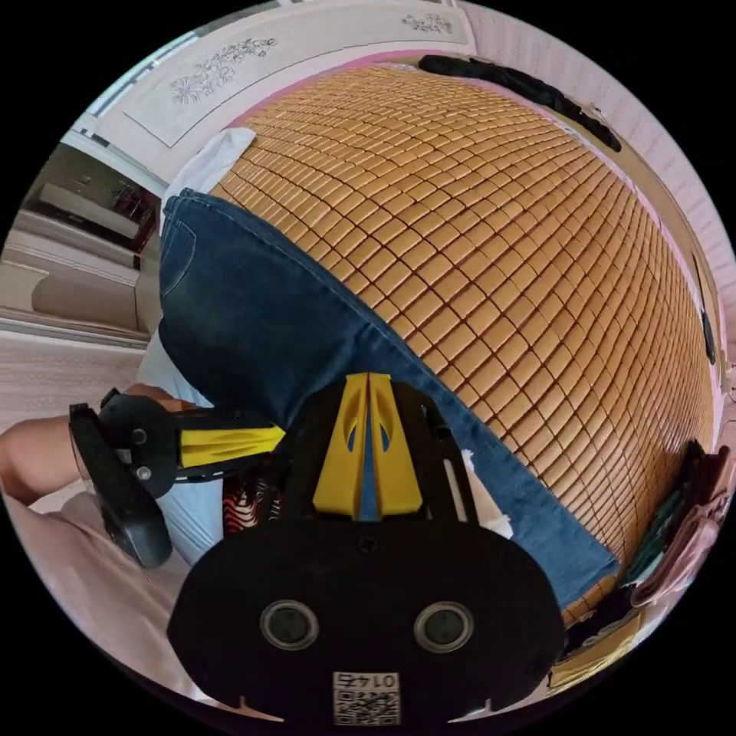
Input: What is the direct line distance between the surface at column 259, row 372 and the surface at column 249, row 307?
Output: Looks like 8.6 cm.
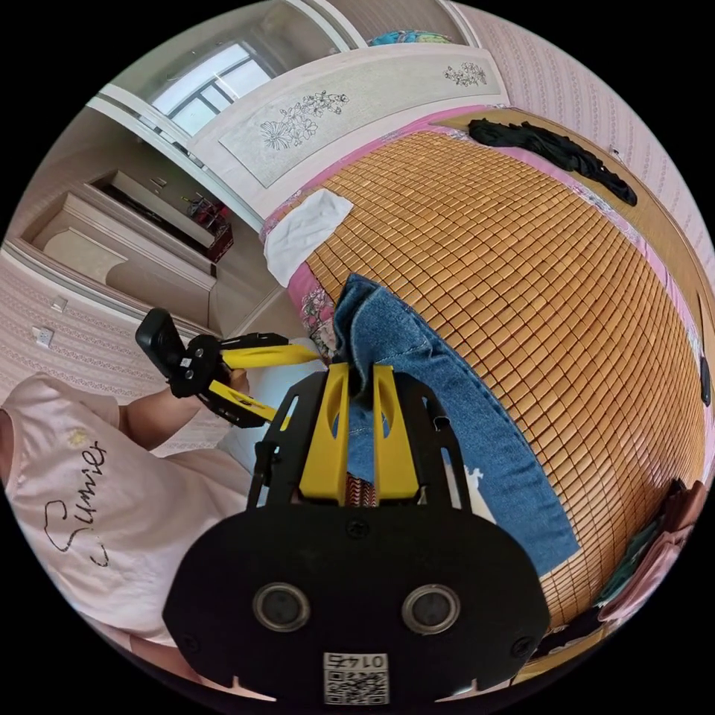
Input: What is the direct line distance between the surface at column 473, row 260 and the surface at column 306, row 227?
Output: Looks like 53.5 cm.
